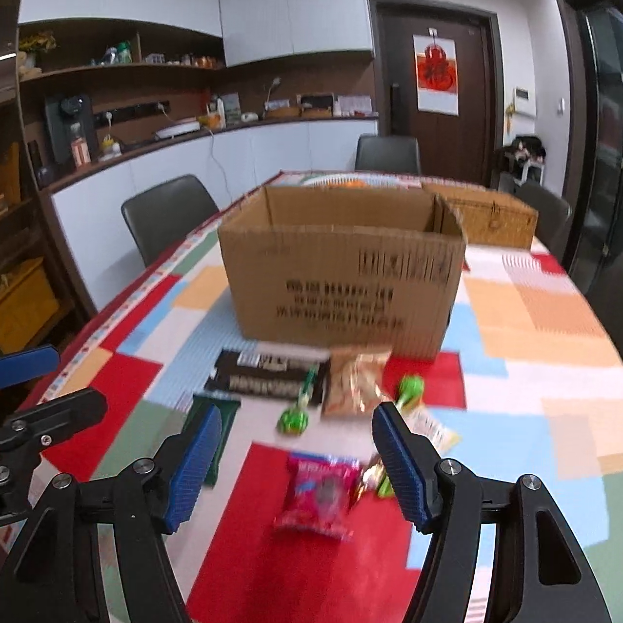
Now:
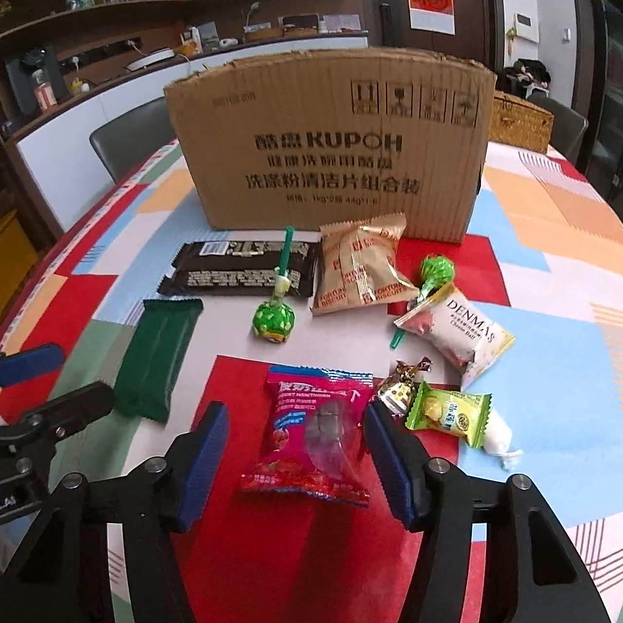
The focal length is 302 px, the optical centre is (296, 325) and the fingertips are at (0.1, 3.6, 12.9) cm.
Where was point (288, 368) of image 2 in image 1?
[304, 453]
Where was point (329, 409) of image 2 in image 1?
[329, 481]
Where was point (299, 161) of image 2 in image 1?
[317, 301]
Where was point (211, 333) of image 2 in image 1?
[248, 425]
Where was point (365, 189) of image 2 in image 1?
[364, 324]
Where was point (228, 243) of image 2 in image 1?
[259, 356]
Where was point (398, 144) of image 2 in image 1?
[389, 295]
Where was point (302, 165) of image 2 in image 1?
[319, 304]
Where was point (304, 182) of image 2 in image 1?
[319, 316]
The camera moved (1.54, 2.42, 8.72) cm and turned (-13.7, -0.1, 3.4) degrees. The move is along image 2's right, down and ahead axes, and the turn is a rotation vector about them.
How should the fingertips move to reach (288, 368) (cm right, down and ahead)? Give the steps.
Match in image 1: (304, 453)
Lens distortion: small
Corrected for the turn = (304, 453) rotated by (13.7, 0.1, -3.4) degrees = (309, 374)
Disparity in x = 309 − 288 = 21 px
Pixels from centre = 309 − 296 = 13 px
Depth = (focal length × move right − pixels from centre × move ahead) / disparity = (302 × 1.54 − 13 × 8.72) / 21 = (465.08 − 113.36) / 21 = 351.72 / 21 = 16.7 cm
Right of the camera = (x − centre x) × depth / focal length = (288 − 296) × 16.7 / 302 = -0.4 cm
Down from the camera = (y − centre y) × depth / focal length = (368 − 325) × 16.7 / 302 = 2.4 cm
From the fingertips = (right, down, depth) − fingertips = (-0.4, 2.4, 16.7) − (0.1, 3.6, 12.9) = (-0.5, -1.2, 3.8) cm
Would closing now pinch that exact spot? no
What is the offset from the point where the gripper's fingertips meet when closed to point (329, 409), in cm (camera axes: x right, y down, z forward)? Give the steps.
Match in image 1: (329, 481)
Lens distortion: too large to triangulate
Depth by eye ≈ 13.2 cm
Right of the camera = (x − centre x) × depth / focal length = (329 − 296) × 13.2 / 302 = 1.4 cm
Down from the camera = (y − centre y) × depth / focal length = (409 − 325) × 13.2 / 302 = 3.7 cm
From the fingertips = (right, down, depth) − fingertips = (1.4, 3.7, 13.2) − (0.1, 3.6, 12.9) = (1.3, 0.1, 0.3) cm
Would closing now pinch that exact spot? yes
